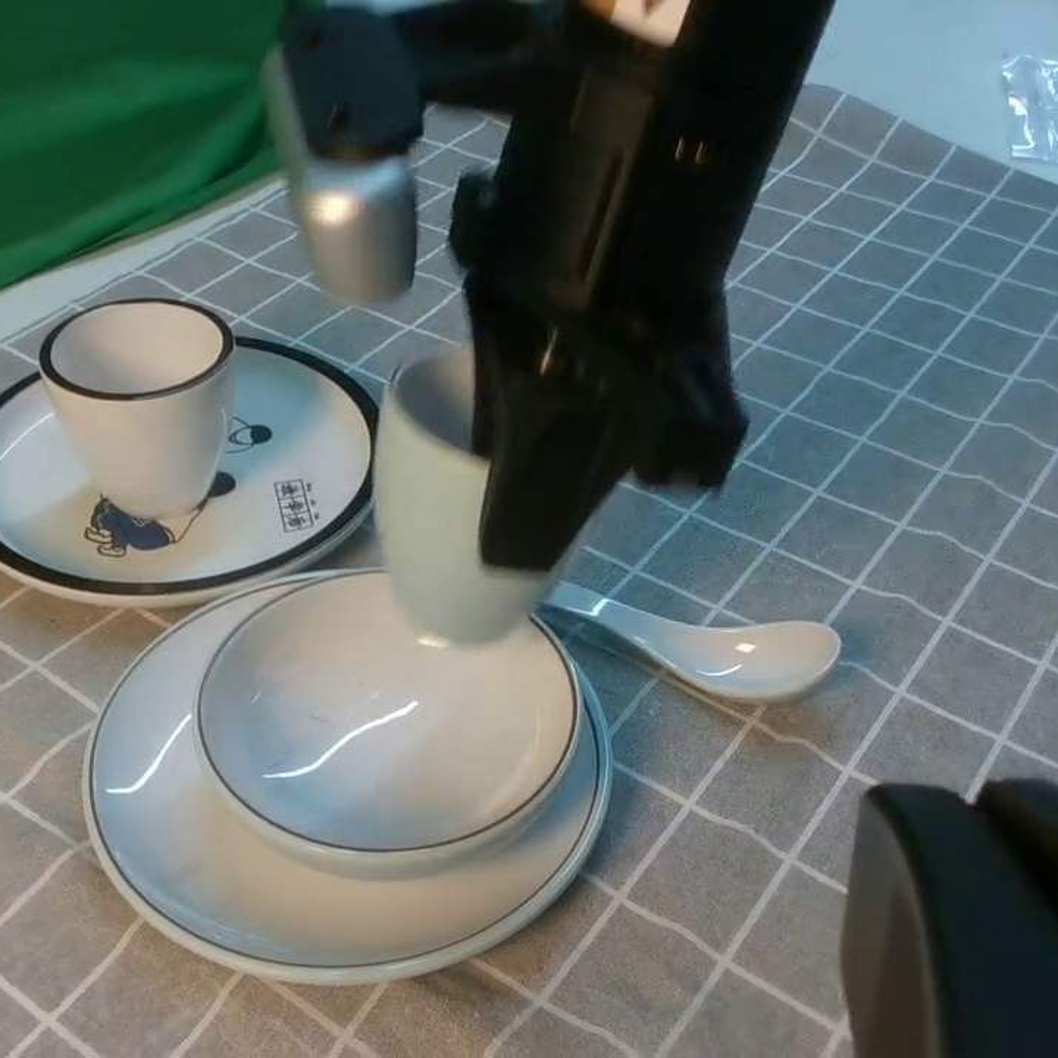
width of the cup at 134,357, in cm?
Around 7.0 centimeters across.

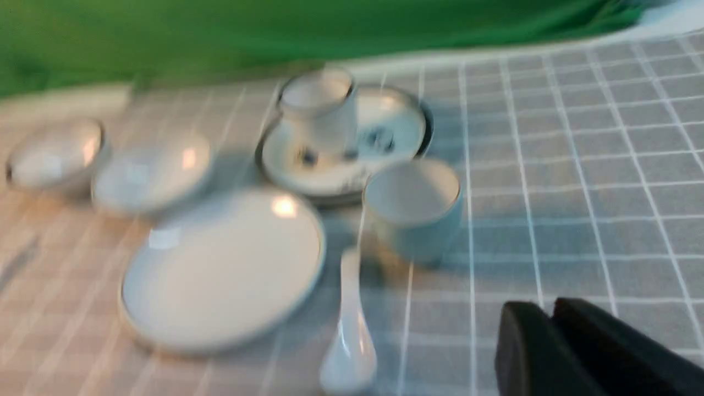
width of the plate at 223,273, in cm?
Around 17.8 centimeters across.

